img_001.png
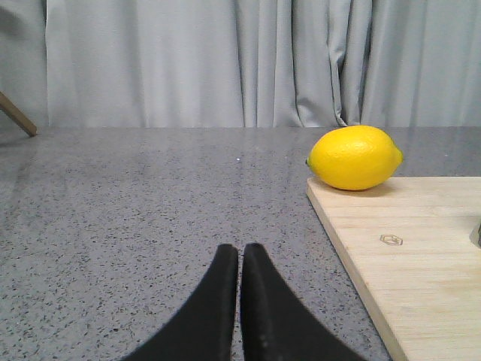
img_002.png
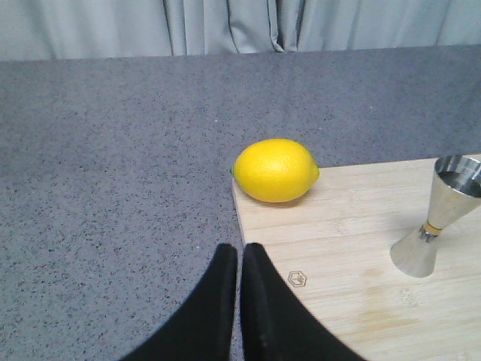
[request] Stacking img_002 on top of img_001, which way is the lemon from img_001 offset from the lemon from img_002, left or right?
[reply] right
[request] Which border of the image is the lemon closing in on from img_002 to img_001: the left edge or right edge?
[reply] right edge
